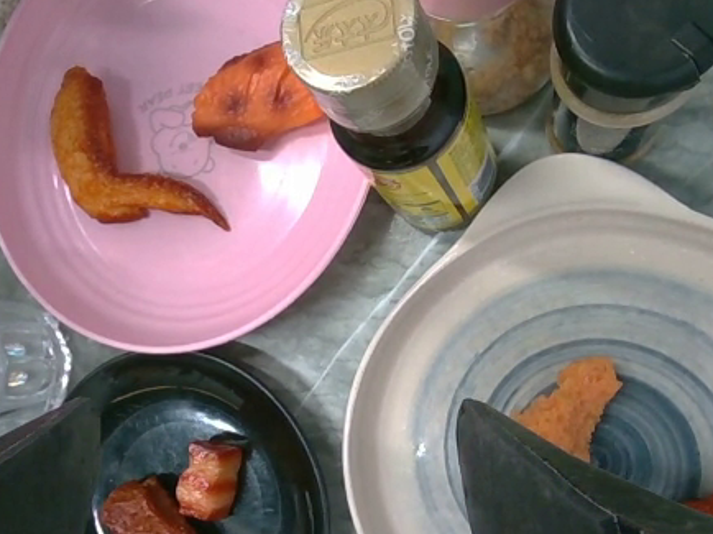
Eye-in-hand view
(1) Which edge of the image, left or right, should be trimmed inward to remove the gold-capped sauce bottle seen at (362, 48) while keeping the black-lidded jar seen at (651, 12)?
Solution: left
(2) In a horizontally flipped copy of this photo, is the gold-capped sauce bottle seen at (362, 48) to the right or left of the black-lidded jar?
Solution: right
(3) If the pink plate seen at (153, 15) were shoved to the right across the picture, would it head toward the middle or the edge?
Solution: the middle
